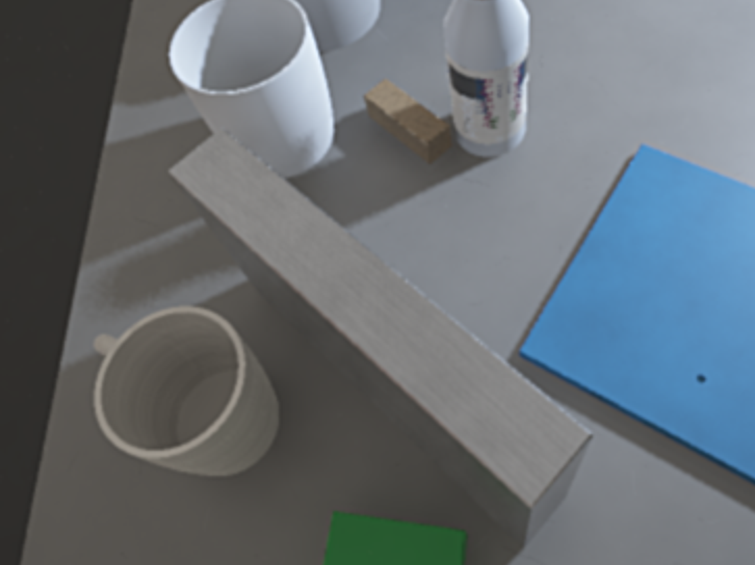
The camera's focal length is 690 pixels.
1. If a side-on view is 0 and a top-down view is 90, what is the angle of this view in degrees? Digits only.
63
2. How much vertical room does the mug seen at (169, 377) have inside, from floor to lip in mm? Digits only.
78
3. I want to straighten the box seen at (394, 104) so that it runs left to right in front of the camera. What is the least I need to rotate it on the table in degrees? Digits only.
48
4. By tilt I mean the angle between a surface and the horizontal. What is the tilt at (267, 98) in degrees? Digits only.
90
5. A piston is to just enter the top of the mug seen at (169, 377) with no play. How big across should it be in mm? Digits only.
71
